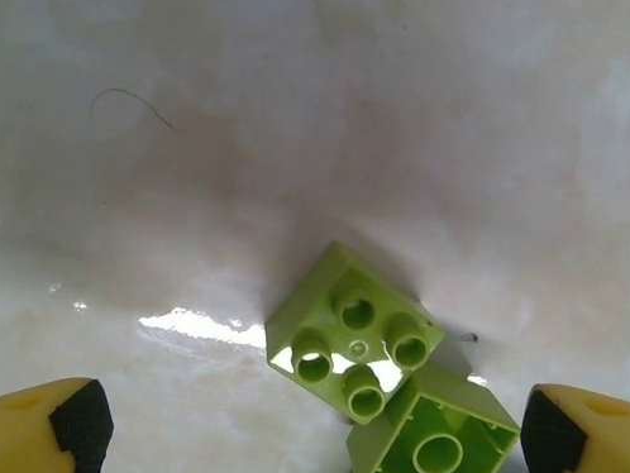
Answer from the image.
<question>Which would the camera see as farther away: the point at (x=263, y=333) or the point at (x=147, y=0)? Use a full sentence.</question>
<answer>Between the point at (x=147, y=0) and the point at (x=263, y=333), the one that lies farther from the camera is the point at (x=263, y=333).</answer>
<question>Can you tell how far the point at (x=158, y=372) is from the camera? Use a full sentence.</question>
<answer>The distance from the camera to the point at (x=158, y=372) is 13.5 centimetres.</answer>
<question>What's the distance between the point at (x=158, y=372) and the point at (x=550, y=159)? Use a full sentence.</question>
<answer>The Euclidean distance from the point at (x=158, y=372) to the point at (x=550, y=159) measures 12.0 centimetres.</answer>
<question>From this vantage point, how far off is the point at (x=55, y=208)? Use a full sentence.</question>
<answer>Along the camera's viewing axis, the point at (x=55, y=208) is 12.0 centimetres out.</answer>
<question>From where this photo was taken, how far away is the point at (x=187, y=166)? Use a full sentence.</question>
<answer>From the viewpoint of this photo, the point at (x=187, y=166) is 12.2 centimetres away.</answer>
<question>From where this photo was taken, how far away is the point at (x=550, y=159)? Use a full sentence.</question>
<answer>In camera coordinates, the point at (x=550, y=159) has a depth of 13.3 centimetres.</answer>
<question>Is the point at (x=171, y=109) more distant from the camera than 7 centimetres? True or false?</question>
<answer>True.</answer>
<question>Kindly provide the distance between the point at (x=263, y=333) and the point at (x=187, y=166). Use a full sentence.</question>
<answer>The straight-line distance between the point at (x=263, y=333) and the point at (x=187, y=166) is 4.9 centimetres.</answer>
